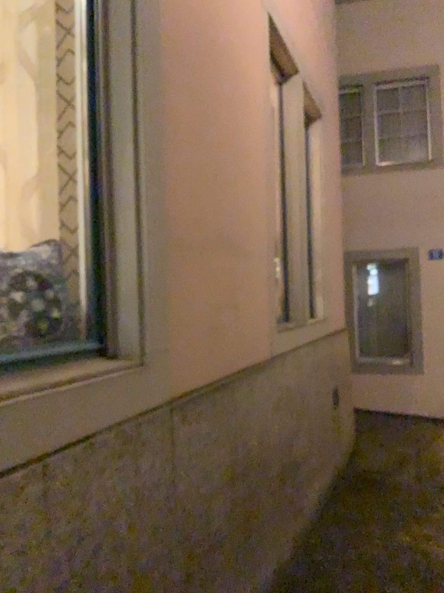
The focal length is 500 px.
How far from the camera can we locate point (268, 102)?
3229 mm

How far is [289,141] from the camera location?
12.8 ft

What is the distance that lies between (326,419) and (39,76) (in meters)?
3.86

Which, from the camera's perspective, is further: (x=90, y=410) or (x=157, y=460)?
(x=157, y=460)

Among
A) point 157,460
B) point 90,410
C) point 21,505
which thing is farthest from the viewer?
point 157,460

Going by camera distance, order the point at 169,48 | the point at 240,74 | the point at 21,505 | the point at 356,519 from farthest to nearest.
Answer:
1. the point at 356,519
2. the point at 240,74
3. the point at 169,48
4. the point at 21,505

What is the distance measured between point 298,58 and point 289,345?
2494 mm

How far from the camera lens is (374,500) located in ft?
13.7

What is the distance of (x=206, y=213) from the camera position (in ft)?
7.04

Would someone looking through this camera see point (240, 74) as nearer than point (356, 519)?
Yes

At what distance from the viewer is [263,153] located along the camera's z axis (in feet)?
10.1

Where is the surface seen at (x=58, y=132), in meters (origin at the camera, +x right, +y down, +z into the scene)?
(-0.60, -0.58, 1.83)

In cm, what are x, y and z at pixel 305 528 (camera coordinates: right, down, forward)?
(57, 162, 340)

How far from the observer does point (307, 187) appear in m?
4.31

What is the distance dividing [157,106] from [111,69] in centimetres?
19

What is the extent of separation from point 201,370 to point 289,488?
4.92 feet

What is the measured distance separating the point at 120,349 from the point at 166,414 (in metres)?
0.28

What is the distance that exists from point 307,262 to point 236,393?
7.06 feet

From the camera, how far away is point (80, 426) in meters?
1.25

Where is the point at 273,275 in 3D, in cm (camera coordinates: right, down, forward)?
(33, -9, 317)

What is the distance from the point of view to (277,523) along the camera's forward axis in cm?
281

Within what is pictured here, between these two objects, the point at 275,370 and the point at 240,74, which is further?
the point at 275,370

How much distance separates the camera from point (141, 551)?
1458mm
